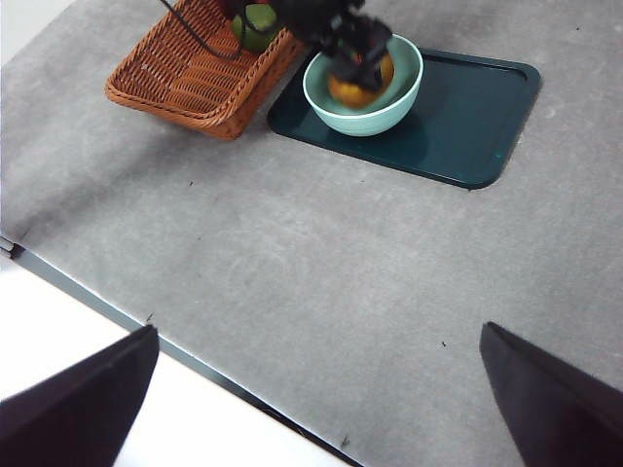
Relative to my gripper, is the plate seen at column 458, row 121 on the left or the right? right
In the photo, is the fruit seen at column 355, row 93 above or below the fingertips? above
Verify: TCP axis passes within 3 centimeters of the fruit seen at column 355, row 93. nope
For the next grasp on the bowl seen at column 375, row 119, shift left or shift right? right
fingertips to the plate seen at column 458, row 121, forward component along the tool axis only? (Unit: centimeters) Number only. 35.6
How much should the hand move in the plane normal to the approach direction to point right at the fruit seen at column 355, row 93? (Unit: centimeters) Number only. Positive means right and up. 3.6, 4.3
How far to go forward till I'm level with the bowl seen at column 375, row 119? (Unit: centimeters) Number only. 32.1
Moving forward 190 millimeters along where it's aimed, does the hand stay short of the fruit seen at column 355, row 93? yep
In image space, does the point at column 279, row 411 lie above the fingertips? nope
